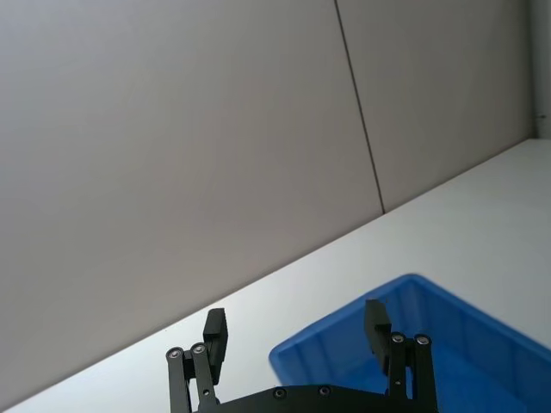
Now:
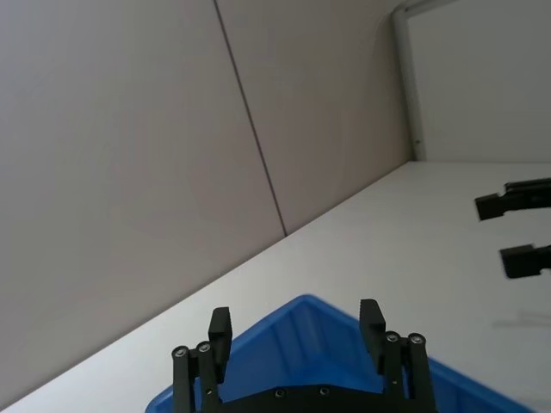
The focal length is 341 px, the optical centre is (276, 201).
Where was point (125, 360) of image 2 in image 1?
[237, 313]
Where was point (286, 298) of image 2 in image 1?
[386, 275]
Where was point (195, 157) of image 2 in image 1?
[301, 132]
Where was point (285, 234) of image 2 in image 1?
[383, 211]
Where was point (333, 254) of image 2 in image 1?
[436, 235]
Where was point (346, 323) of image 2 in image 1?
[457, 306]
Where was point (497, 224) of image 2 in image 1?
out of view
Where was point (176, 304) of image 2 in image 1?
[278, 269]
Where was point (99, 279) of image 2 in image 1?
[216, 241]
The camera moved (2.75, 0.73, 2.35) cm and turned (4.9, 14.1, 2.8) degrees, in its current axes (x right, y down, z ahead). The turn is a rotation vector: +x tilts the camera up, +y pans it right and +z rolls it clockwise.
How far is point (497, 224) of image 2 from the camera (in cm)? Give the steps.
In image 1: out of view, so can't triangulate
Estimated depth ≈ 49.9 cm
